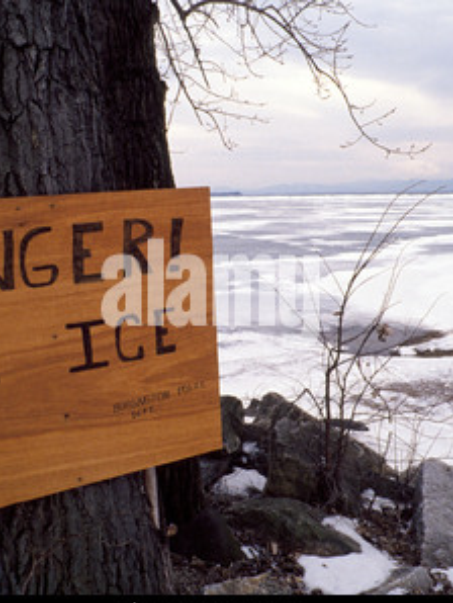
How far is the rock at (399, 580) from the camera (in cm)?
255.9
